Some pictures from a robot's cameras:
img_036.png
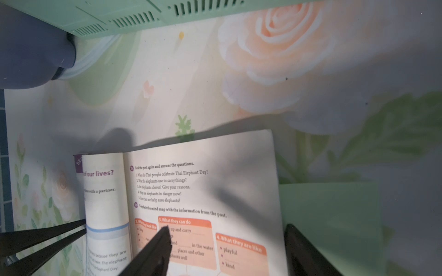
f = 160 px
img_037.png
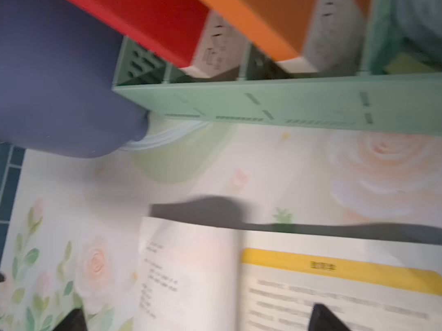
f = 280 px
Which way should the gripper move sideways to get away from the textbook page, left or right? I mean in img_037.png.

left

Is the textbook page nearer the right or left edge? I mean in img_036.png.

left

